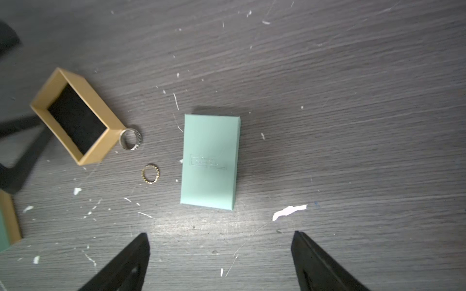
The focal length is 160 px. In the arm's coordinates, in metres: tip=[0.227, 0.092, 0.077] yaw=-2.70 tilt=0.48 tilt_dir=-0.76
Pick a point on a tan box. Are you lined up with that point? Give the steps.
Tan box: pixel (62, 78)
Going straight down, the gripper lands at: (239, 199)
Error right in the picture ~ -0.185 m
Error up in the picture ~ 0.115 m
Picture right, in the arm's axes = (cos(yaw), sin(yaw)) = (cos(-2.70), sin(-2.70)) = (-0.904, -0.427)
Picture up, in the arm's axes = (-sin(yaw), cos(yaw)) = (0.427, -0.904)
Move = error right * picture right + error up * picture up = -0.185 * (-0.904, -0.427) + 0.115 * (0.427, -0.904) = (0.216, -0.025) m
Target = tip + move = (0.227, 0.092) + (0.216, -0.025) = (0.443, 0.067) m
Distance to move = sqrt(0.216**2 + (-0.025)**2) = 0.217 m
Lined up (within 0.02 m)? 0.217 >= 0.02, so no
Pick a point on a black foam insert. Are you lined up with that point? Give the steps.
Black foam insert: pixel (70, 111)
Going straight down, the gripper lands at: (239, 199)
Error right in the picture ~ -0.188 m
Error up in the picture ~ 0.084 m
Picture right, in the arm's axes = (cos(yaw), sin(yaw)) = (cos(-2.70), sin(-2.70)) = (-0.904, -0.427)
Picture up, in the arm's axes = (-sin(yaw), cos(yaw)) = (0.427, -0.904)
Move = error right * picture right + error up * picture up = -0.188 * (-0.904, -0.427) + 0.084 * (0.427, -0.904) = (0.206, 0.004) m
Target = tip + move = (0.227, 0.092) + (0.206, 0.004) = (0.433, 0.096) m
Distance to move = sqrt(0.206**2 + 0.004**2) = 0.206 m
Lined up (within 0.02 m)? 0.206 >= 0.02, so no
